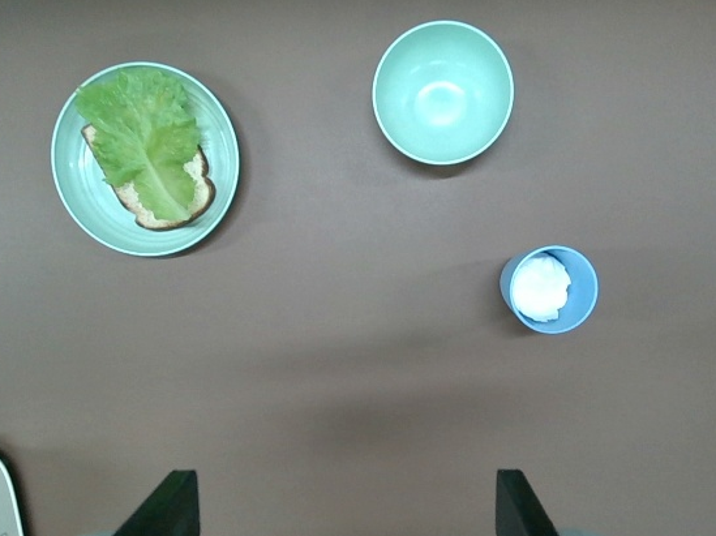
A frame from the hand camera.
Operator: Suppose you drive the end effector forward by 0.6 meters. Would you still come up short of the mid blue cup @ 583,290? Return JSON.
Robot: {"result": false}
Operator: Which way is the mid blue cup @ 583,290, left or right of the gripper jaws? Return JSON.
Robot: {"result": "right"}
